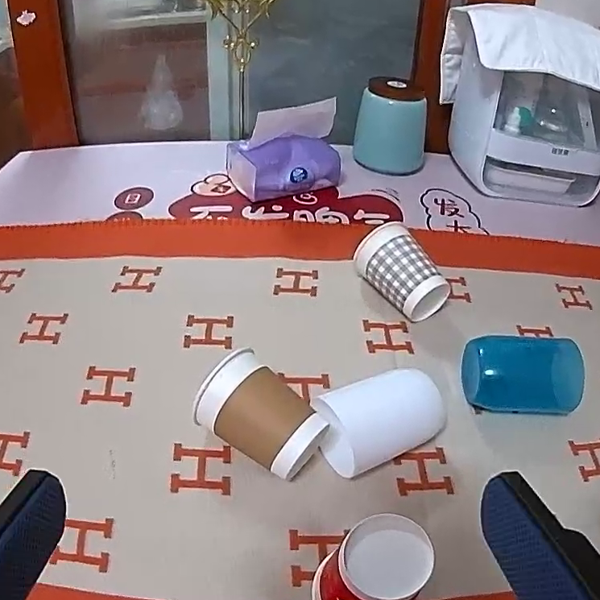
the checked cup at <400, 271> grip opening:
62 millimeters
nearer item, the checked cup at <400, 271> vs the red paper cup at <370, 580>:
the red paper cup
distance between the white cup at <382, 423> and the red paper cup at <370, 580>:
127 millimeters
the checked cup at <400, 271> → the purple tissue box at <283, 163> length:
258 millimeters
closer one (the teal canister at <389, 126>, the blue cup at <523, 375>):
the blue cup
